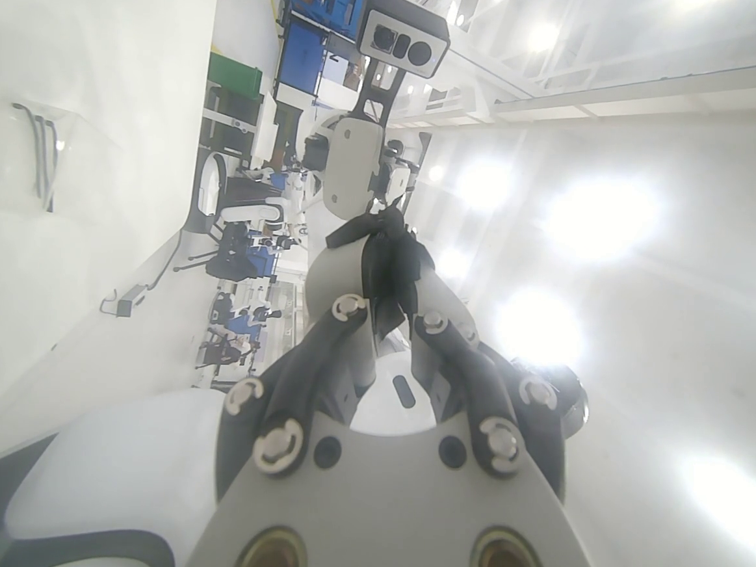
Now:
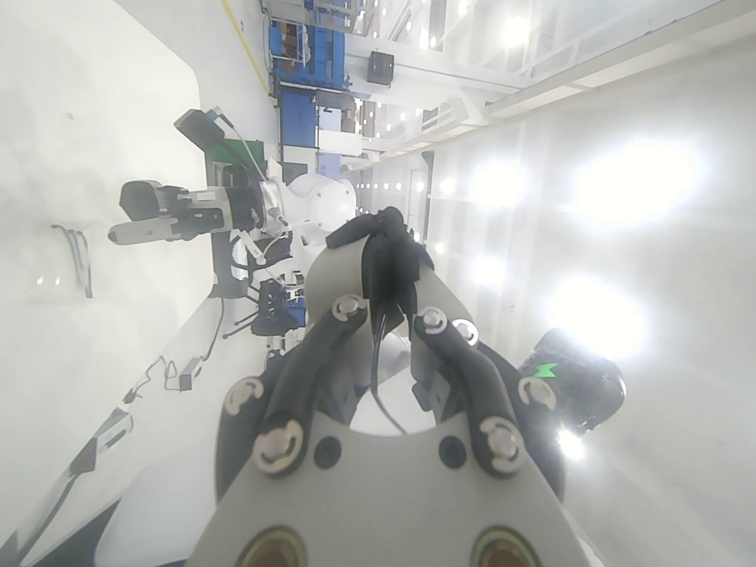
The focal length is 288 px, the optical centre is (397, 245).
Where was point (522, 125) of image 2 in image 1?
[523, 133]
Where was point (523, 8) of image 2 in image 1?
[557, 14]
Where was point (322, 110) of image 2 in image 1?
[329, 56]
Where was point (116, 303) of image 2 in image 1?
[78, 222]
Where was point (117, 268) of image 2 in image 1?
[87, 179]
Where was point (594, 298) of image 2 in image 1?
[541, 312]
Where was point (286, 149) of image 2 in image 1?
[281, 87]
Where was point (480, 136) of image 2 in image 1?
[481, 133]
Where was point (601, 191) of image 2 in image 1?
[576, 216]
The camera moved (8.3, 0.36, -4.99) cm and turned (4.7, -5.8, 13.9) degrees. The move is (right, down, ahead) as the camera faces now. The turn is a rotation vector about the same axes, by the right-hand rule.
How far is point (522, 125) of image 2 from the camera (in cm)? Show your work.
Same point in image 1: (523, 133)
Lens distortion: small
With the camera's turn undone = (523, 133) rotated by (-4.7, 5.8, -13.9) degrees = (525, 124)
Parallax in x = 525 - 522 = 3 px, too small to triangulate
Estimated depth: about 755.2 cm
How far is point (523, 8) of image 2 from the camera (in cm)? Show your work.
Same point in image 1: (557, 14)
Lens distortion: small
With the camera's turn undone = (557, 14) rotated by (-4.7, 5.8, -13.9) degrees = (527, 6)
Parallax in x = 527 - 523 = 4 px, too small to triangulate
Estimated depth: about 695.4 cm
